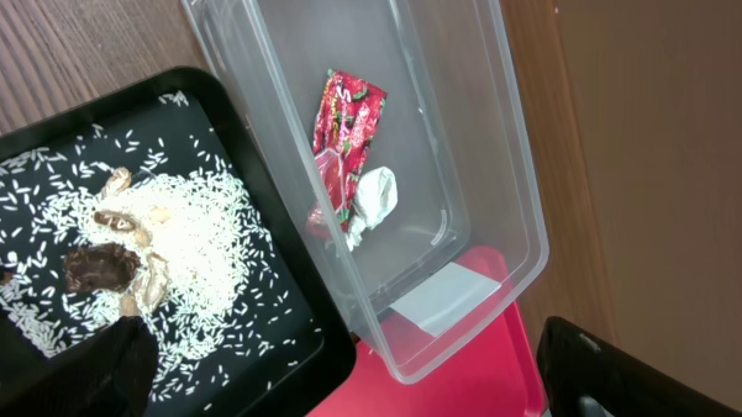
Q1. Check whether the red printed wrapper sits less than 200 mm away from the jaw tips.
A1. No

